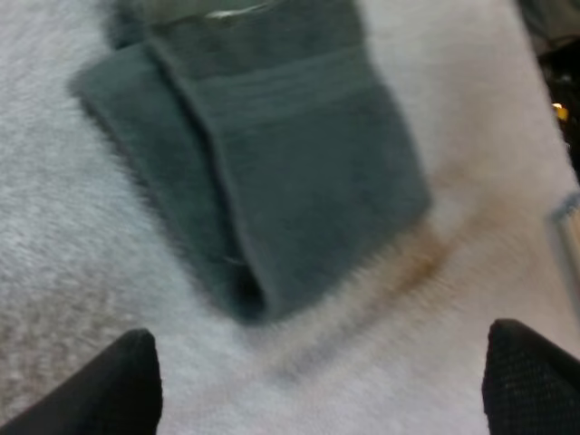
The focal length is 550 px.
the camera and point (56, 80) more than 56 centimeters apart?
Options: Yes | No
No
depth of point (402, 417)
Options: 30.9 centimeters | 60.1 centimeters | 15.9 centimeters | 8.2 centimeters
30.9 centimeters
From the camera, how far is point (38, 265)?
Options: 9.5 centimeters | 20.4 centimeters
20.4 centimeters
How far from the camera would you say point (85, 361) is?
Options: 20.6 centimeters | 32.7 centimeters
20.6 centimeters
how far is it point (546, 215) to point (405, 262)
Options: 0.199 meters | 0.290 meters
0.199 meters
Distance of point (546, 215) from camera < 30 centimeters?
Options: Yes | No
No
